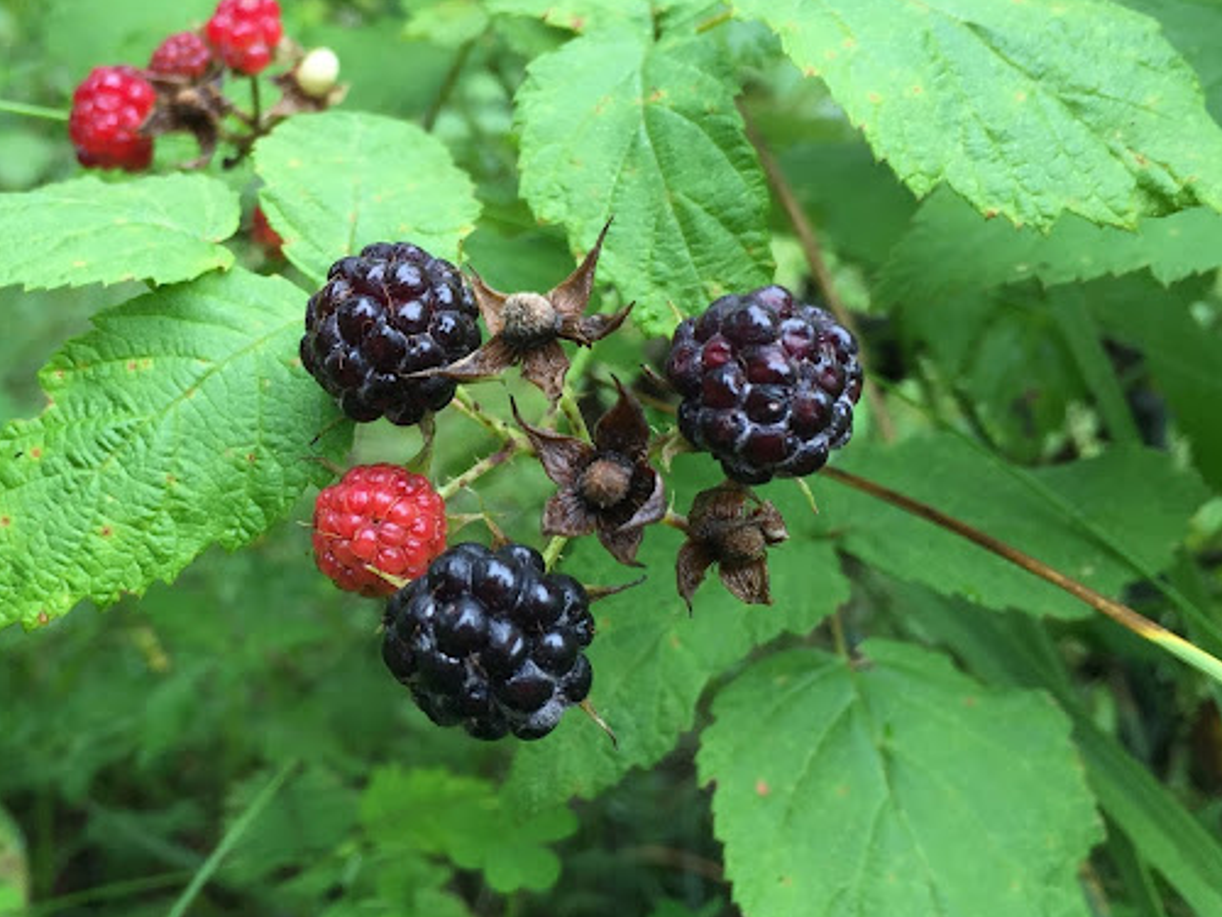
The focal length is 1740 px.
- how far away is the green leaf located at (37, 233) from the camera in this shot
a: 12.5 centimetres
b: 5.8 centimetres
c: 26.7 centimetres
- a: 12.5 centimetres
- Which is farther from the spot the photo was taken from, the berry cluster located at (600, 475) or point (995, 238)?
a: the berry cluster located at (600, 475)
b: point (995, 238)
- b: point (995, 238)
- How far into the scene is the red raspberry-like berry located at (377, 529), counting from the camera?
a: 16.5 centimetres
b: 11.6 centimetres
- b: 11.6 centimetres
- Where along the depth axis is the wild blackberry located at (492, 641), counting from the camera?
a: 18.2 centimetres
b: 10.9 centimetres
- b: 10.9 centimetres
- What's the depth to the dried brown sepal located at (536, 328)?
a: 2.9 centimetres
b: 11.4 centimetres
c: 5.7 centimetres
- b: 11.4 centimetres
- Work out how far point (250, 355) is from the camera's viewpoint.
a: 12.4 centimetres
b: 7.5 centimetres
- a: 12.4 centimetres
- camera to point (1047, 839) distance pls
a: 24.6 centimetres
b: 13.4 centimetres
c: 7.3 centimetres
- b: 13.4 centimetres
